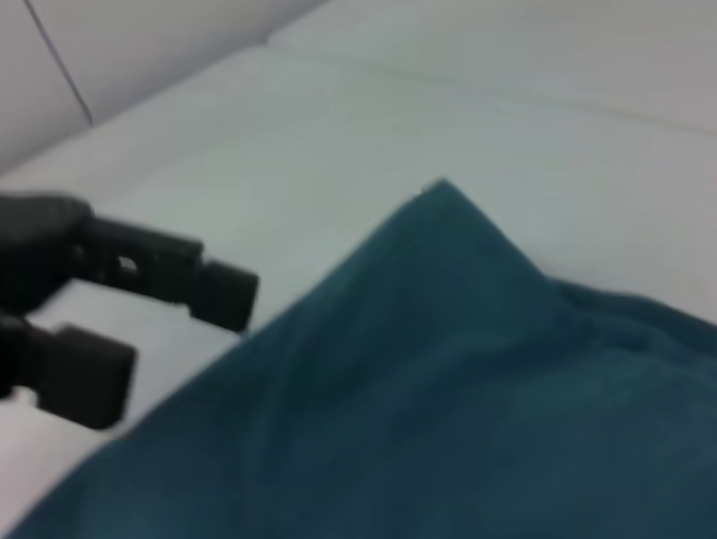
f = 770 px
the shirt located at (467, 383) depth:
0.304 m.
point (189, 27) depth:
0.749 m.
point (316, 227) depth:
0.442 m.
